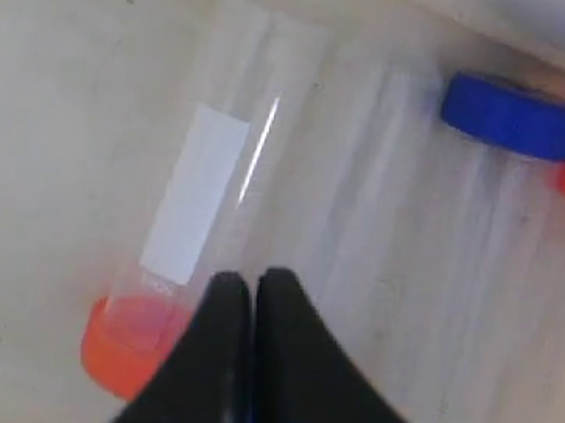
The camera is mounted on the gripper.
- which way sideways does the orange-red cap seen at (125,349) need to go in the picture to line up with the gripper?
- right
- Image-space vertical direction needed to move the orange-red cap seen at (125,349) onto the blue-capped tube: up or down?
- up
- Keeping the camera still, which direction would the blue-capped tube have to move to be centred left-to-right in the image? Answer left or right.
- left
